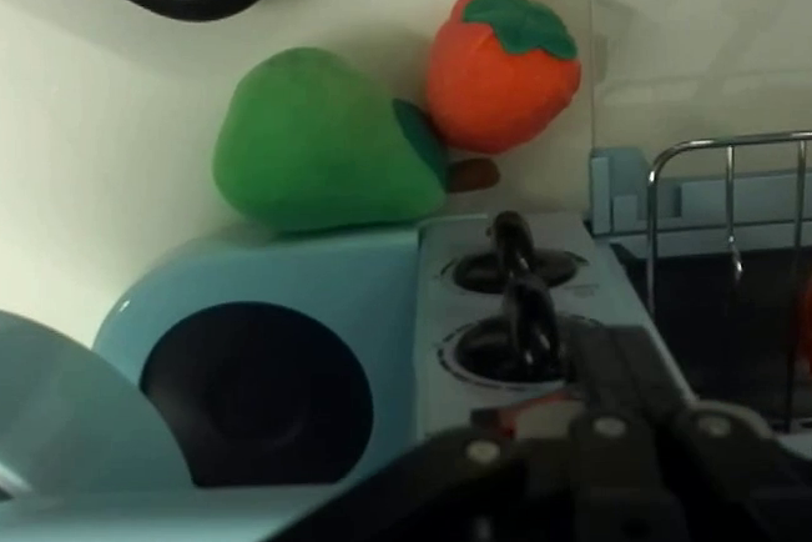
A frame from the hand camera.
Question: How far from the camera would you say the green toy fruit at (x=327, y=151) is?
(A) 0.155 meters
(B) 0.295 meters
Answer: (B)

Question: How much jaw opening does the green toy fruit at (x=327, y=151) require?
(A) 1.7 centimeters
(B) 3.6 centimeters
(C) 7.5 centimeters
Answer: (C)

